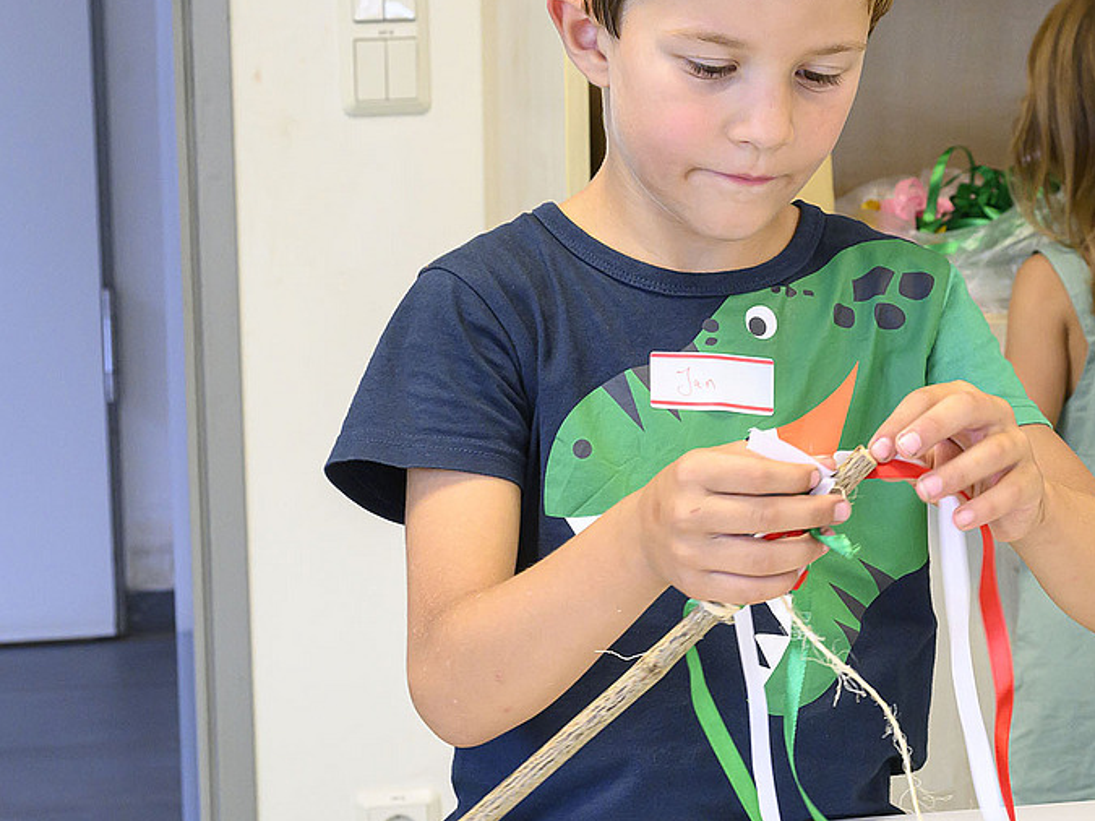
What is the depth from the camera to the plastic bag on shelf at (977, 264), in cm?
232.0
